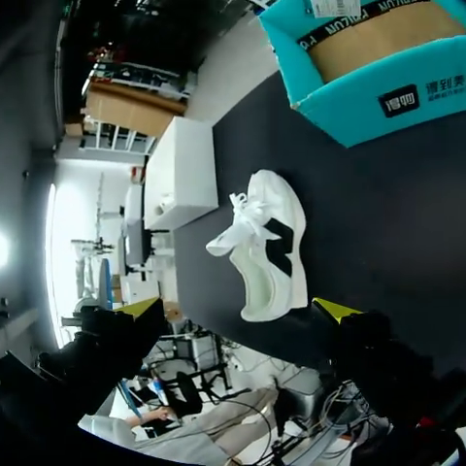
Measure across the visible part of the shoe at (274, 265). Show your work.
True size ≈ 24.1 cm
Opposite edges: (237, 195), (296, 307)
Size in pixels = √((296 − 237)² + (307 − 195)²) = 127 px
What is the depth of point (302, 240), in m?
0.379
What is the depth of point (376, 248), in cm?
26.3
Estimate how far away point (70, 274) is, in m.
3.359
